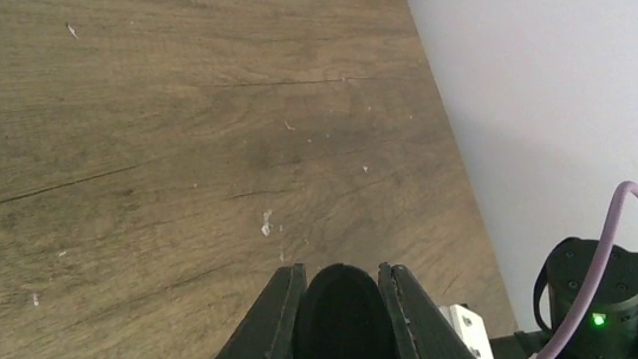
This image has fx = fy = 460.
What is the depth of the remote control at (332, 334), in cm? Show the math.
Physical size ≈ 1.4 cm
Opposite edges: (294, 334), (394, 334)
Size in the image = 394 − 294 = 100 px
Distance = focal length × physical size / size in the image = 460 × 1.4 / 100 = 6.4 cm
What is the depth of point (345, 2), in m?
0.606
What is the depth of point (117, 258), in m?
0.260
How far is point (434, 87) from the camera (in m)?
0.783
